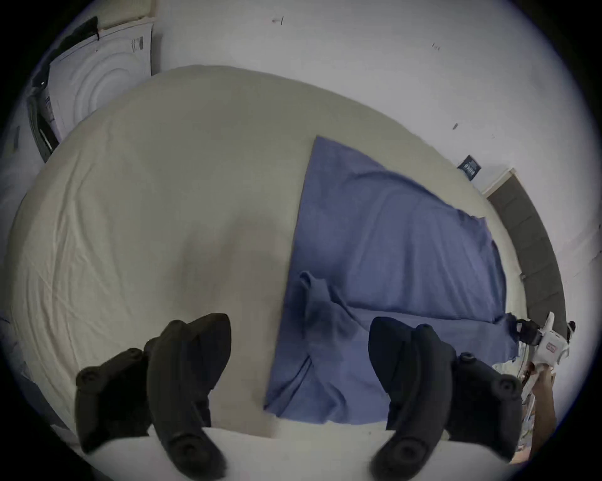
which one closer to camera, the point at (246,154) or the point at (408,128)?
point at (246,154)
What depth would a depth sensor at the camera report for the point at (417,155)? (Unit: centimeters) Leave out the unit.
44.1
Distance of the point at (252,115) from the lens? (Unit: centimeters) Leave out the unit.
26.5
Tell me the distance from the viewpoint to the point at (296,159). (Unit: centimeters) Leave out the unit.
22.8
